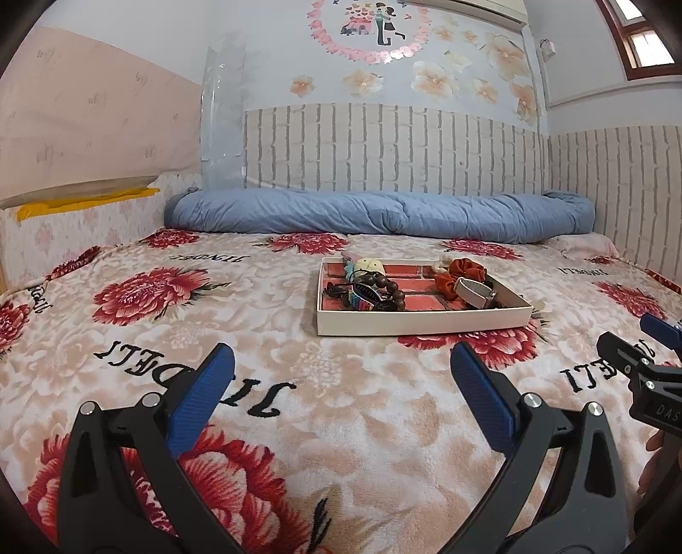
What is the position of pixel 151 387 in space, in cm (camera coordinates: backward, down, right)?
(-19.9, 11.9, -19.4)

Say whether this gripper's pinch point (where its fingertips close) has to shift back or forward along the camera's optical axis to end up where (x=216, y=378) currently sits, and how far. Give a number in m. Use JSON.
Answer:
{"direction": "back", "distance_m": 0.038}

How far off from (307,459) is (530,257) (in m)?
0.897

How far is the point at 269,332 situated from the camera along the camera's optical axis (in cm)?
32.9

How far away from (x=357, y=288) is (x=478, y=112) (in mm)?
1410

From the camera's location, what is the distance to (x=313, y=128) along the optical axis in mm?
1232

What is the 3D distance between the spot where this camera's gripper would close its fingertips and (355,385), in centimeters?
13.9

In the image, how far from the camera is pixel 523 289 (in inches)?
18.73

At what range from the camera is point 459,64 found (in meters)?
1.043

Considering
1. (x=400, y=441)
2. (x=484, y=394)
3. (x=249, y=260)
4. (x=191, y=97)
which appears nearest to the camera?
(x=484, y=394)

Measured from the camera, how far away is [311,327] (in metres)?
0.341

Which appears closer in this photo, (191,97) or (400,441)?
(400,441)

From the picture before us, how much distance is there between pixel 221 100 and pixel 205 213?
0.782m

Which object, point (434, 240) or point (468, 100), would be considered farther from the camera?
point (468, 100)

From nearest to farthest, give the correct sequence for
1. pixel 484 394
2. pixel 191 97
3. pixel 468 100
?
pixel 484 394
pixel 191 97
pixel 468 100

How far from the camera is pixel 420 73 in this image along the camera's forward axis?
1092 millimetres

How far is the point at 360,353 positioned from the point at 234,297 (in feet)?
0.800

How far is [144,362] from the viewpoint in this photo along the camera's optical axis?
9.25 inches

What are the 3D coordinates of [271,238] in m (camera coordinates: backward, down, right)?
(-0.875, -0.111, -0.237)

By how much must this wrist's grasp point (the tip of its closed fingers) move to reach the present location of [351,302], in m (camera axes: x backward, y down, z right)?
(-0.232, 0.009, 0.014)

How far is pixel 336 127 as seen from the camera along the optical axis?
4.027ft

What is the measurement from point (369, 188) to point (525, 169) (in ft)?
3.225

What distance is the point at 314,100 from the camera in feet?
3.876

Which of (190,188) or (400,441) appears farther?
(190,188)

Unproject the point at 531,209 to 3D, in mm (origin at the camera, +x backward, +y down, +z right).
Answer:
(-877, -261, 804)

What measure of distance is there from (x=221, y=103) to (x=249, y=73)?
0.246 metres

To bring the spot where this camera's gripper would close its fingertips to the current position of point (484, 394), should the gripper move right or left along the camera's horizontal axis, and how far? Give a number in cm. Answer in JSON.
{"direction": "right", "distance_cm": 5.3}
